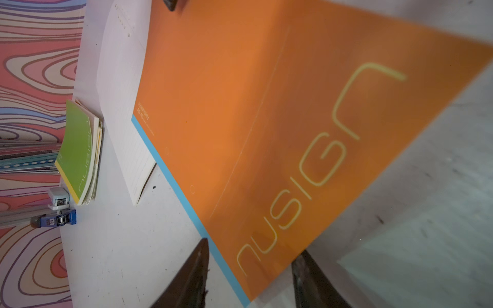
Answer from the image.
Along the hand's own axes, what displacement gets it to the orange notebook at pixel (239, 119) (centimetres)? -> 0.5 left, then 5.6 up, then 4.1 forward
